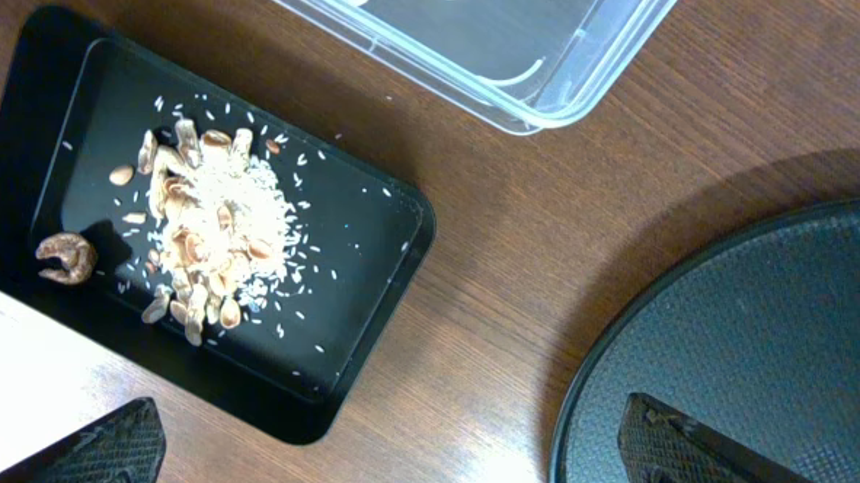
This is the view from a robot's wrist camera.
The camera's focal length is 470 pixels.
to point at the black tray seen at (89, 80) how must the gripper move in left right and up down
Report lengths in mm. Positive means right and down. -202, -40
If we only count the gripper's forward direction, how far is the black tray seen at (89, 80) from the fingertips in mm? 256
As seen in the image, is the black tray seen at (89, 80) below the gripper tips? no
